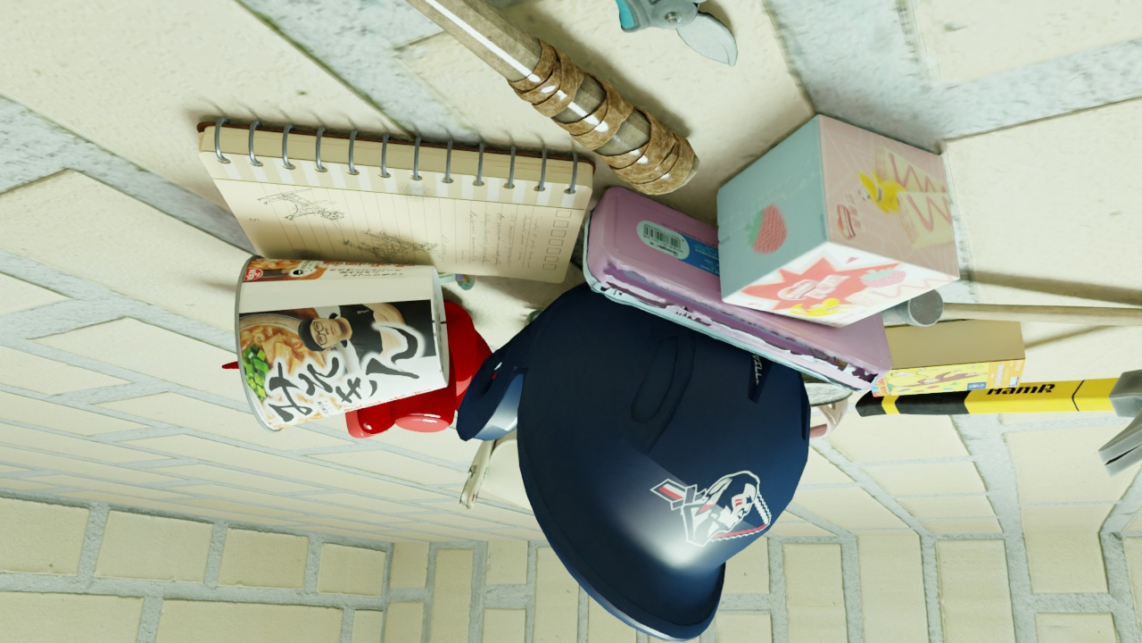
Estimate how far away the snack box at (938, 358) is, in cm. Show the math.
Opposite edges: (871, 390), (1021, 379)
True size ≈ 13.6 cm
Apparent size = √((1021 − 871)² + (390 − 379)²) = 150 px
Focal length ≈ 820 px
Depth = focal length × true size ÷ apparent size = 820 × 13.6 ÷ 150 = 74.3 cm
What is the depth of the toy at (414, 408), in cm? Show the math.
Opposite edges: (467, 311), (355, 437)
True size ≈ 14.8 cm
Apparent size = √((467 − 355)² + (437 − 311)²) = 169 px
Depth = focal length × true size ÷ apparent size = 820 × 14.8 ÷ 169 = 71.8 cm
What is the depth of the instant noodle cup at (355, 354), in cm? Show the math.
Opposite edges: (236, 343), (447, 343)
True size ≈ 14.8 cm
Apparent size = 447 − 236 = 211 px
Depth = focal length × true size ÷ apparent size = 820 × 14.8 ÷ 211 = 57.5 cm
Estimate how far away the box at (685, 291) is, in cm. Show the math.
Opposite edges: (584, 229), (891, 365)
True size ≈ 21.4 cm
Apparent size = √((891 − 584)² + (365 − 229)²) = 336 px
Depth = focal length × true size ÷ apparent size = 820 × 21.4 ÷ 336 = 52.2 cm
